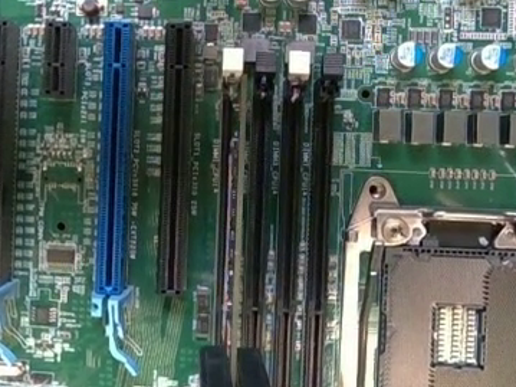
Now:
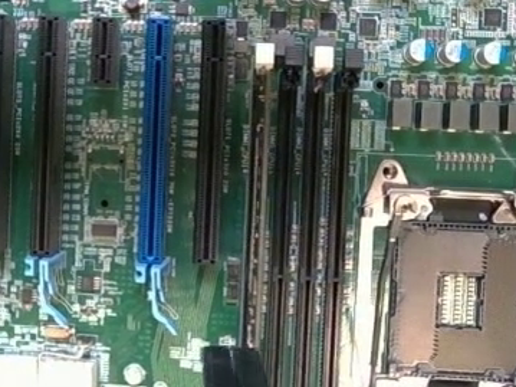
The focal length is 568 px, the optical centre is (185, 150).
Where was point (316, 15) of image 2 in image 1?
[294, 16]
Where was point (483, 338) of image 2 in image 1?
[486, 379]
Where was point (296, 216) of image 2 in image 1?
[273, 241]
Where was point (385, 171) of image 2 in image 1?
[372, 190]
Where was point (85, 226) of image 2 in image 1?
[40, 252]
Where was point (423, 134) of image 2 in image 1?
[414, 148]
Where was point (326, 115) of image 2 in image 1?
[306, 128]
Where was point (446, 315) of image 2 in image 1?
[443, 352]
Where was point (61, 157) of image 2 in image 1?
[13, 175]
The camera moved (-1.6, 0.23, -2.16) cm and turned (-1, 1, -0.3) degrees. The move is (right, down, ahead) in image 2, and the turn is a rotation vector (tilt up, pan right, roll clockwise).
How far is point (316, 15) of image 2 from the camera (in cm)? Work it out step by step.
Same point in image 1: (294, 16)
Lens distortion: small
With the camera's turn undone = (294, 16) rotated by (1, -1, 0.3) degrees = (285, 6)
Disparity in x = 285 - 316 = -31 px
Pixels from centre = 285 - 185 = 100 px
Depth = (focal length * move right - pixels from centre * move ahead) / disparity = (568 * (-1.6) - 100 * (-2.16)) / (-31) = (-908.8 - (-216)) / (-31) = -692.8 / (-31) = 22.3 cm
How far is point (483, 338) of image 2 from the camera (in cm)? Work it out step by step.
Same point in image 1: (486, 379)
Lens distortion: small
With the camera's turn undone = (486, 379) rotated by (1, -1, 0.3) degrees = (470, 367)
Disparity in y = 367 - 338 = 29 px
Pixels from centre = 367 - 150 = 217 px
Depth = (focal length * move down - pixels from centre * move ahead) / disparity = (568 * 0.23 - 217 * (-2.16)) / 29 = (130.64 - (-468.72)) / 29 = 599.36 / 29 = 20.7 cm
